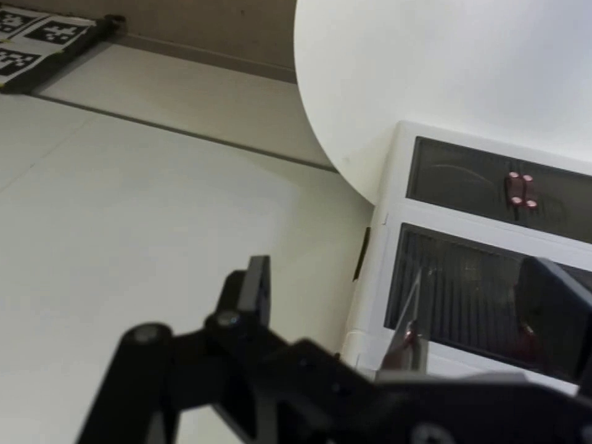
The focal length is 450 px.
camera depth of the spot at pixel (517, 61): 803 millimetres
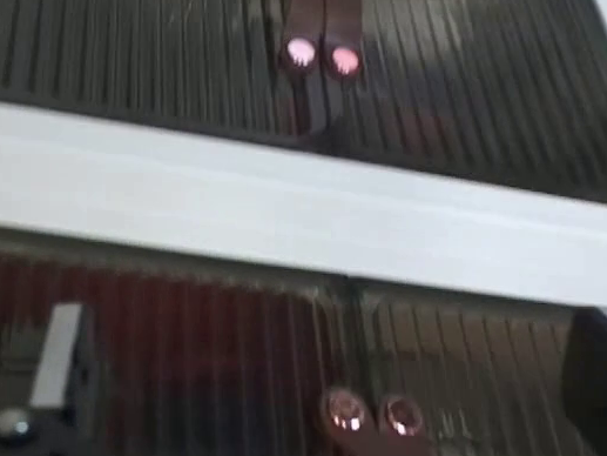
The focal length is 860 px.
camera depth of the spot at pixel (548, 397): 399 millimetres
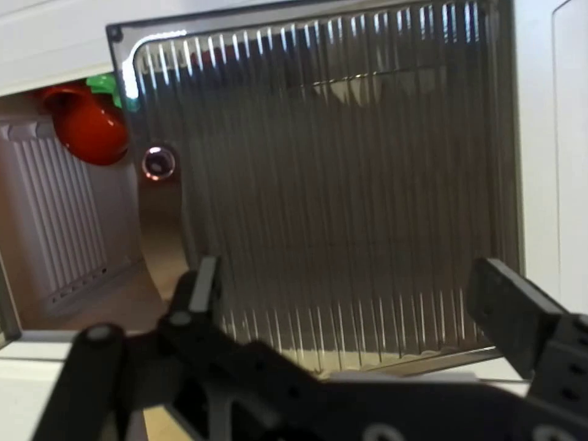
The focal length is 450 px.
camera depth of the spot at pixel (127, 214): 615 millimetres
